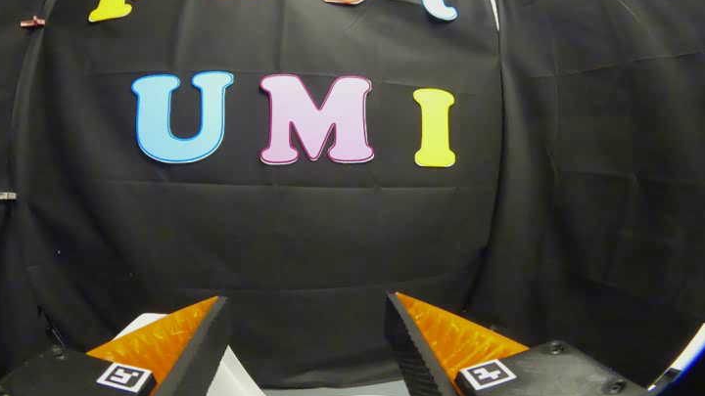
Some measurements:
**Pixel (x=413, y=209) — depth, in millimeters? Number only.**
1079

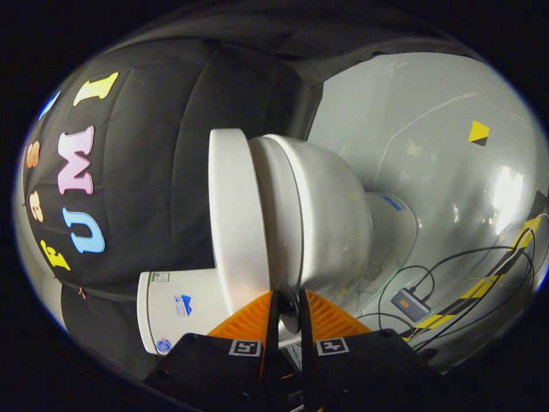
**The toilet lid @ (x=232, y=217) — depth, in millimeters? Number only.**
130

